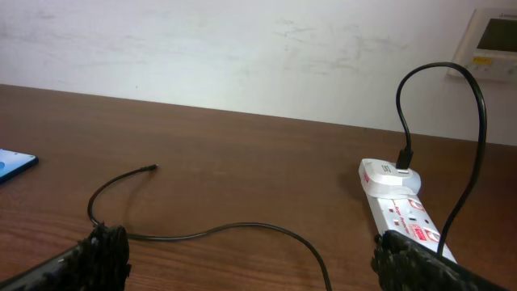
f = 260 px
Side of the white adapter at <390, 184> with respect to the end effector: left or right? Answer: It's right for the white adapter at <390, 184>.
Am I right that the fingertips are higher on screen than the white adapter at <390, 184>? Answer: No.
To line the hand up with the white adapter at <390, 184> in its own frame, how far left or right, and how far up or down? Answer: Move the gripper 172 millimeters to the right and 116 millimeters down.
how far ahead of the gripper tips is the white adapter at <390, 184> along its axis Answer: The white adapter at <390, 184> is 215 millimeters ahead.
